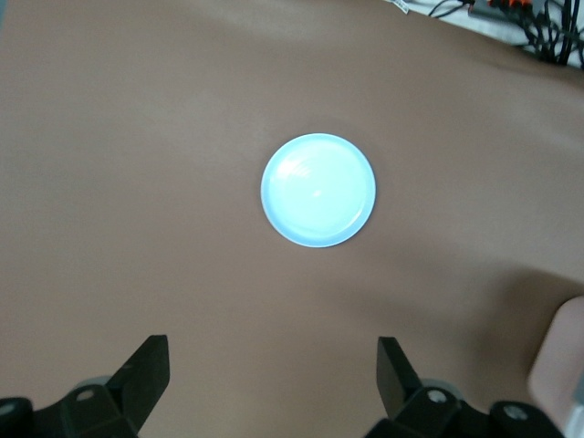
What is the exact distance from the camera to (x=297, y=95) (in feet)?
1.940

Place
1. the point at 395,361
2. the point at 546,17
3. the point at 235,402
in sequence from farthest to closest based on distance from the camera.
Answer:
the point at 235,402
the point at 546,17
the point at 395,361

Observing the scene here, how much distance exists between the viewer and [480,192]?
57.5cm

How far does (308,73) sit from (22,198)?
22.47 inches

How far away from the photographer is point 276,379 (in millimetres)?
630

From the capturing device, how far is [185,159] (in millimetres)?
617

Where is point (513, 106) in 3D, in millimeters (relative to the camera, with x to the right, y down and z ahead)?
(349, -186, 561)

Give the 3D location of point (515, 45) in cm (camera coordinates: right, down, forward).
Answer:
(34.6, -28.0, 55.1)

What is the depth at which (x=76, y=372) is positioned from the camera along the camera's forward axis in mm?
666

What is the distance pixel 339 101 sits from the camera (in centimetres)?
58.6

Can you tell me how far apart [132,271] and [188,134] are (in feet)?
0.876

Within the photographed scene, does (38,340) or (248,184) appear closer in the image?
(248,184)

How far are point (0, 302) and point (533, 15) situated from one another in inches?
40.60

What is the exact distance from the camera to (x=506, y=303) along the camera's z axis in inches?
22.97

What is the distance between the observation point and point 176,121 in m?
0.614

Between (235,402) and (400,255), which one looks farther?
(235,402)

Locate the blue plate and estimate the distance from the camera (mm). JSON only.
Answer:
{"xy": [317, 190], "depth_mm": 595}

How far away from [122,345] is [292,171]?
450mm
